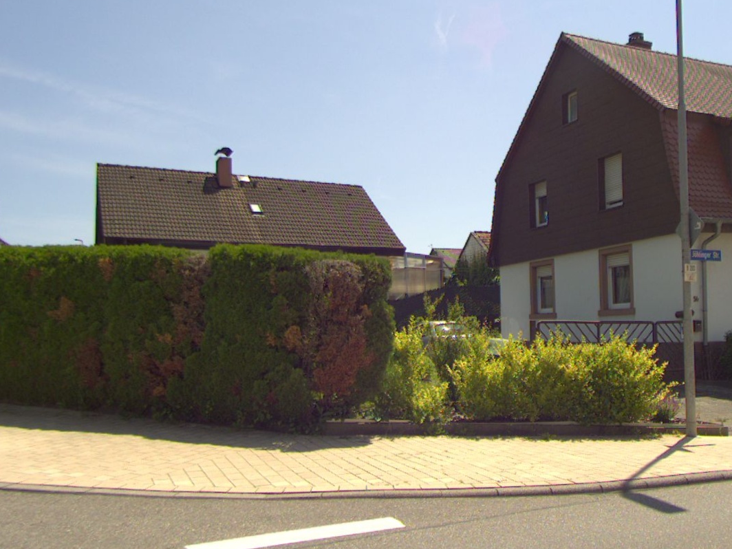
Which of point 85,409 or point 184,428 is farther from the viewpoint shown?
point 85,409

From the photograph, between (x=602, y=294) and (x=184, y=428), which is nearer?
(x=184, y=428)

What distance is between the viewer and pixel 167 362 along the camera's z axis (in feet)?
30.6

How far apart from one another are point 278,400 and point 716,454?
5.26 metres

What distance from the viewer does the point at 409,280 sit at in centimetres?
3186

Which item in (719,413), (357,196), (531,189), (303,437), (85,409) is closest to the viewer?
(303,437)

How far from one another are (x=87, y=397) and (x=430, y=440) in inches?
207

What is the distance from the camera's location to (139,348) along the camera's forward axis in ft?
31.0

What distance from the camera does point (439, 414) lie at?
9.16 metres

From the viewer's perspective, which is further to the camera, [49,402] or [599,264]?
[599,264]

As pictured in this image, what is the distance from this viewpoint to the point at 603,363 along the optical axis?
30.4 feet

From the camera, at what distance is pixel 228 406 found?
358 inches

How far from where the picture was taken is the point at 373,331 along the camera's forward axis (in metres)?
8.65

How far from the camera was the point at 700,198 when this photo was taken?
51.3 ft

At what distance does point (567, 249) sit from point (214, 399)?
538 inches

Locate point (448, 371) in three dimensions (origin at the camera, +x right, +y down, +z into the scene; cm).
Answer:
(118, 133, 948)

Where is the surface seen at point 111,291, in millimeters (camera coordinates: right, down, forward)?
(-3537, 241, 9800)

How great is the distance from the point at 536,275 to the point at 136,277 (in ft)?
49.4

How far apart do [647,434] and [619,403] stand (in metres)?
0.67

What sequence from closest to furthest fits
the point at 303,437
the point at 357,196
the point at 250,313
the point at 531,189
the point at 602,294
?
the point at 303,437 → the point at 250,313 → the point at 602,294 → the point at 531,189 → the point at 357,196

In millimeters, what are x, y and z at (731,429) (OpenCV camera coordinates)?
(5311, 2159, 9333)

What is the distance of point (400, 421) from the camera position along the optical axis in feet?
29.3

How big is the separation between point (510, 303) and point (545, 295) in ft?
4.38
